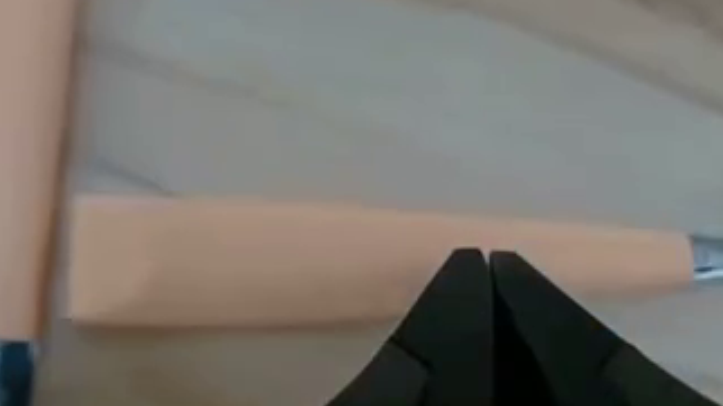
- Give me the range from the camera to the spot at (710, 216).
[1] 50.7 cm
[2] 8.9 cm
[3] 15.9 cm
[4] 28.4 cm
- [3] 15.9 cm
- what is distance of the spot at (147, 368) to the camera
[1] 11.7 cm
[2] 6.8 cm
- [1] 11.7 cm
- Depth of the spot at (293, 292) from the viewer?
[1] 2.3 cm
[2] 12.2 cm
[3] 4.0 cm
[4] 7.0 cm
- [2] 12.2 cm
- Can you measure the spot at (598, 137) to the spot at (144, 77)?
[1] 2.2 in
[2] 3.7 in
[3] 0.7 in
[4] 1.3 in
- [2] 3.7 in
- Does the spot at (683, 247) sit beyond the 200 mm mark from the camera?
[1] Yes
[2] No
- [2] No
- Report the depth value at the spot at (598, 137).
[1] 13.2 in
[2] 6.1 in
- [2] 6.1 in
